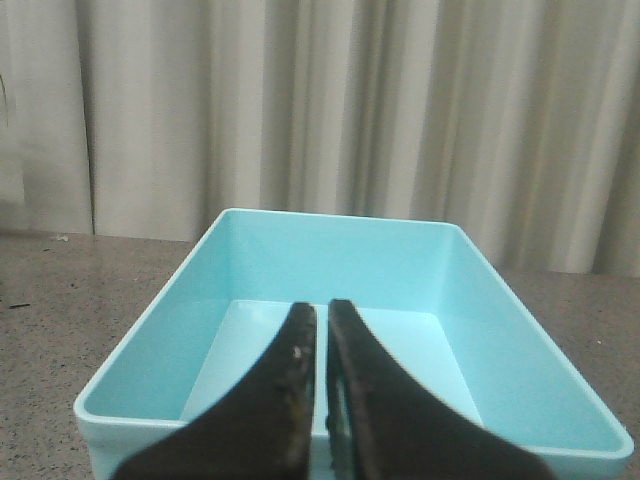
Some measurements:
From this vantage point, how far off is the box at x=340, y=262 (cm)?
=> The estimated depth of the box at x=340, y=262 from the camera is 50.9 cm.
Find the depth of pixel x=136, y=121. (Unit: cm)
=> The camera depth at pixel x=136, y=121 is 65.2 cm.
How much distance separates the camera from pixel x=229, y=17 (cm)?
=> From the lens, pixel x=229, y=17 is about 64.5 cm away.
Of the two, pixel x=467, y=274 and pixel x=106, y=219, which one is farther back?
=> Between pixel x=467, y=274 and pixel x=106, y=219, the greater distance from the camera belongs to pixel x=106, y=219.
